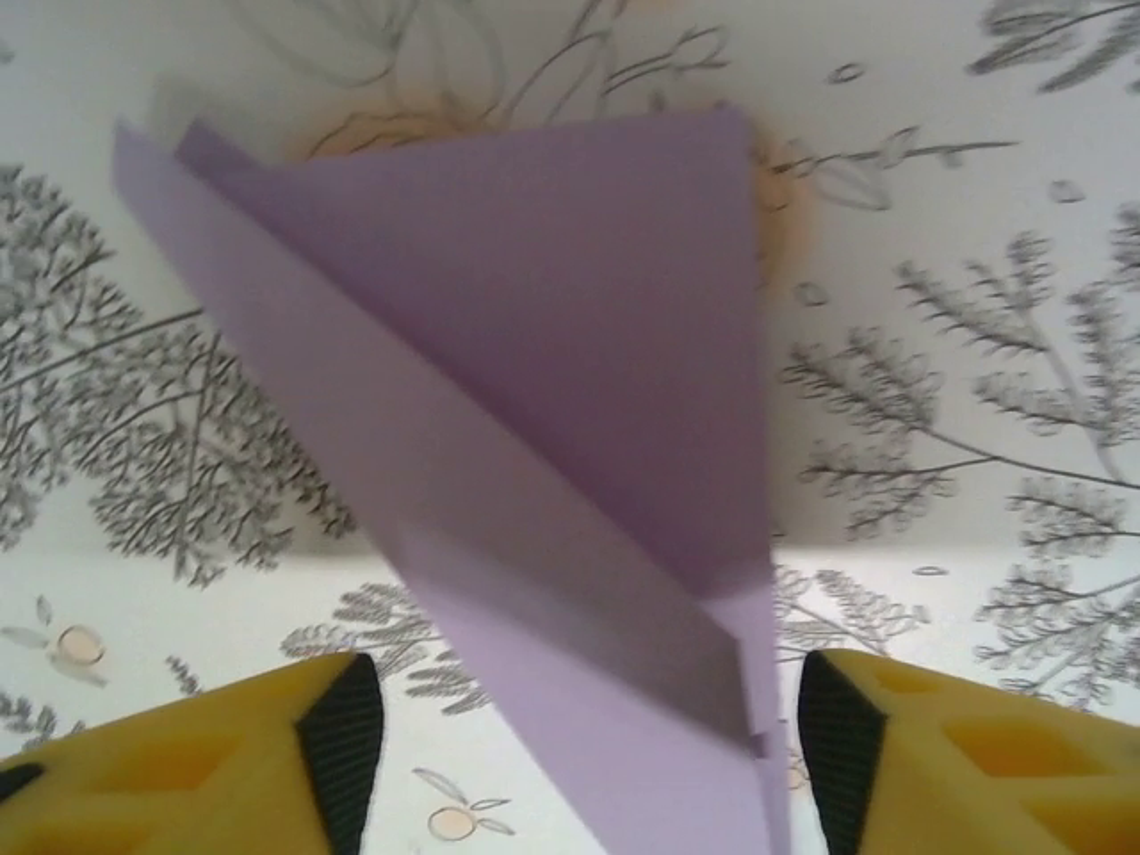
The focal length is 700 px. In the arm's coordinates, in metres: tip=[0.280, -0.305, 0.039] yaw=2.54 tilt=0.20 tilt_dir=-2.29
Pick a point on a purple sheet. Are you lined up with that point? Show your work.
Purple sheet: pixel (496, 328)
Where the gripper would land: (585, 616)
Offset right in the picture ≈ -0.012 m
Offset up in the picture ≈ 0.046 m
Picture right, in the arm's axes = (cos(yaw), sin(yaw)) = (cos(2.54), sin(2.54)) = (-0.824, 0.566)
Picture up, in the arm's axes = (-sin(yaw), cos(yaw)) = (-0.566, -0.824)
Move = offset right × picture right + offset up × picture up = -0.012 × (-0.824, 0.566) + 0.046 × (-0.566, -0.824) = (-0.016, -0.045) m
New position = tip + move = (0.280, -0.305) + (-0.016, -0.045) = (0.264, -0.350) m
Distance to move = √((-0.016)² + (-0.045)²) = 0.048 m
Lined up (within 0.02 m)? 0.048 ≥ 0.02, so no
